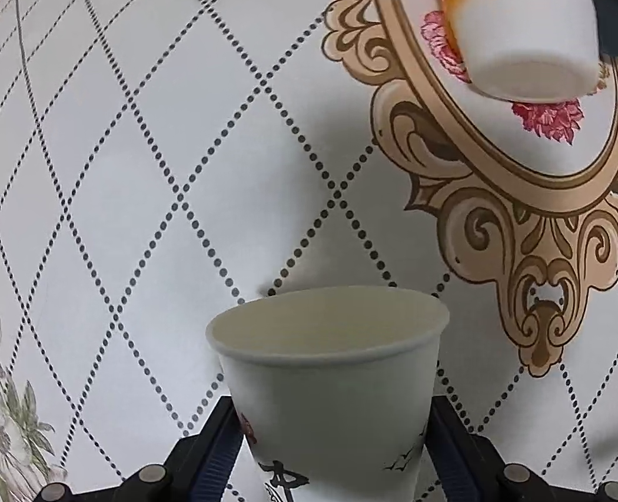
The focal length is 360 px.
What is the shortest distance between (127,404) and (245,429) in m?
0.09

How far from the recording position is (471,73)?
0.13 m

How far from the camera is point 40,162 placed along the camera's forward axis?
0.15 m

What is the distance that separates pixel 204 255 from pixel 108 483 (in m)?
0.14

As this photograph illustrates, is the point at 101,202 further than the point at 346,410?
Yes

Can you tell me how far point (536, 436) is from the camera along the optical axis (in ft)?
0.44

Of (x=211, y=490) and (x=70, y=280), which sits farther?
(x=70, y=280)

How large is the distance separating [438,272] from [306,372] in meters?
0.09

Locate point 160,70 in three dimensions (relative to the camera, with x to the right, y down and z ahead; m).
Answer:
(-0.073, -0.090, 0.151)

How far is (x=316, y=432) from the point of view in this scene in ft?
0.24

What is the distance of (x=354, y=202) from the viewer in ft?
0.47

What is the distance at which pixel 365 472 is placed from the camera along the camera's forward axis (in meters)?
0.08

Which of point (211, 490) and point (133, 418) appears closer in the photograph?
point (211, 490)

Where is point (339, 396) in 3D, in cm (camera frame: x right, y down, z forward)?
(0.6, 3.0, 7.1)

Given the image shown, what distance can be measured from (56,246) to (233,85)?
0.12m

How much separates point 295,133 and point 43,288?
14.5 cm

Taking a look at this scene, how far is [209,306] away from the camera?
145 millimetres

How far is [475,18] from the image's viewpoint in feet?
0.34

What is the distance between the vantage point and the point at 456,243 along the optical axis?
141 millimetres

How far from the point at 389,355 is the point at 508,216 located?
0.350 ft

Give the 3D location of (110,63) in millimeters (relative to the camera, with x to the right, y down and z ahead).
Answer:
(-105, -104, 153)
